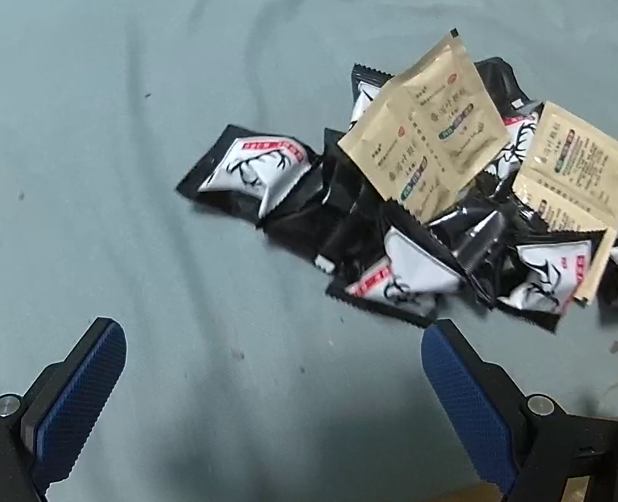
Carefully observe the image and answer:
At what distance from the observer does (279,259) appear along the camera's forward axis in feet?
0.639

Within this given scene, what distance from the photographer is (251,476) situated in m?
0.161

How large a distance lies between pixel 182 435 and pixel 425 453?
0.376 ft

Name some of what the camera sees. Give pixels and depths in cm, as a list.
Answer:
- bed [86, 158]: 20.9 cm

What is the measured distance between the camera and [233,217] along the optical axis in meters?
0.200

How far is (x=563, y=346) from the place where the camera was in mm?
186

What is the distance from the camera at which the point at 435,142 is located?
0.189 metres

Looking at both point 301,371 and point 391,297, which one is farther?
point 301,371

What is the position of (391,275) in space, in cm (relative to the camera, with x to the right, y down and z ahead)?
(3.2, 1.0, 15.3)

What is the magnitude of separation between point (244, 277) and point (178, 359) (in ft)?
0.168

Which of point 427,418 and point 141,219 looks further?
point 141,219

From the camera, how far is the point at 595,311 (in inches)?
7.58

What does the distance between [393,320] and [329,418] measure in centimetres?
5.6

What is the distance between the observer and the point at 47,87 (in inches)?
8.98

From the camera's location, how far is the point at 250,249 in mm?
195

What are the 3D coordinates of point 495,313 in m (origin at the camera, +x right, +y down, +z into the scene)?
(0.099, 0.034, 0.191)

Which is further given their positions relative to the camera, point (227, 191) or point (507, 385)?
point (227, 191)

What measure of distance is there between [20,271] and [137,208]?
0.271ft
